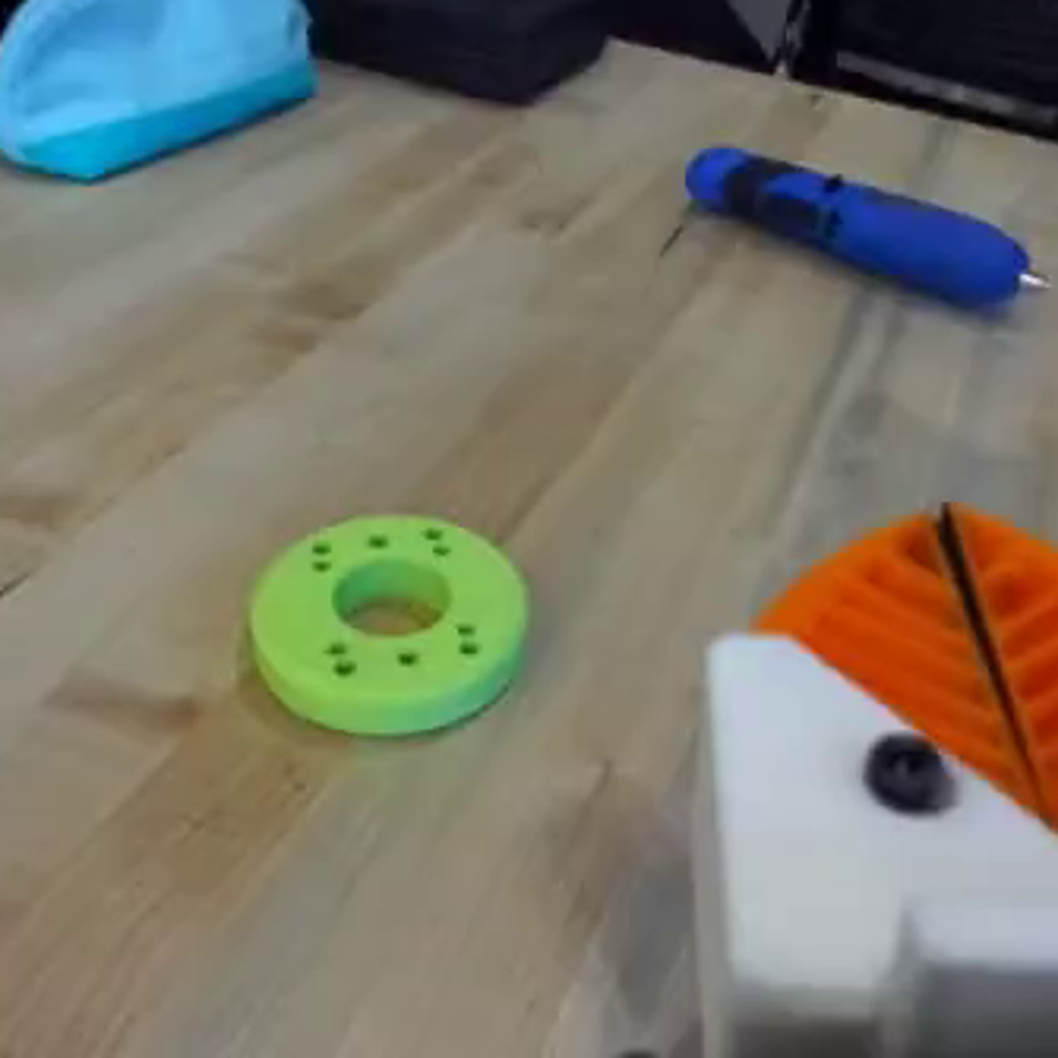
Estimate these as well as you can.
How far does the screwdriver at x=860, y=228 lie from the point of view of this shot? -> 0.634 metres from the camera.
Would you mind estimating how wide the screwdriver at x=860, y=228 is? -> Close to 0.044 metres.
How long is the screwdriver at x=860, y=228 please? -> Probably 0.209 metres.
